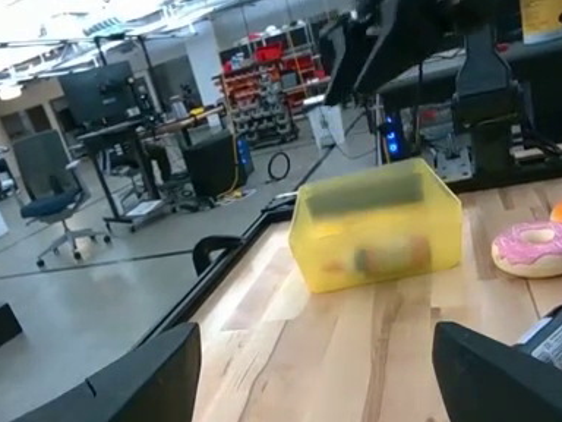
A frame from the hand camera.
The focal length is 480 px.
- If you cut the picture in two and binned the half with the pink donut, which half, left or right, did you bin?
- Right
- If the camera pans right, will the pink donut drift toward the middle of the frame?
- Yes
